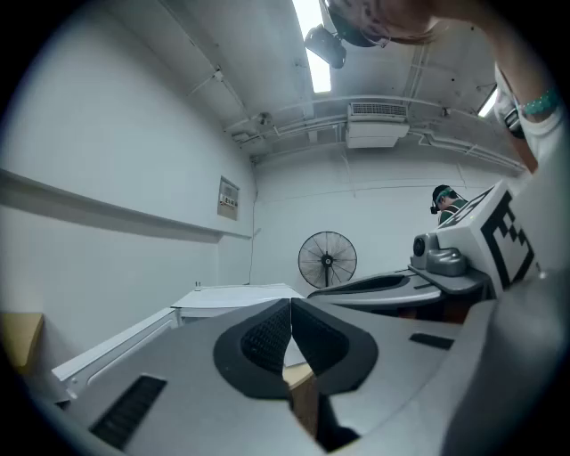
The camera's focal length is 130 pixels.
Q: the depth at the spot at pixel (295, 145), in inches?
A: about 92.1 in
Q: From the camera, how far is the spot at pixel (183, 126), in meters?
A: about 1.002 m
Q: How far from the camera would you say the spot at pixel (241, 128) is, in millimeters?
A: about 1755 mm
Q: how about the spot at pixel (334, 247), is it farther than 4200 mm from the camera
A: no
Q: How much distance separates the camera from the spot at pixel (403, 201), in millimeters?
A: about 1720 mm
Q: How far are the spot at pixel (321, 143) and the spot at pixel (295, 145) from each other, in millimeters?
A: about 494 mm
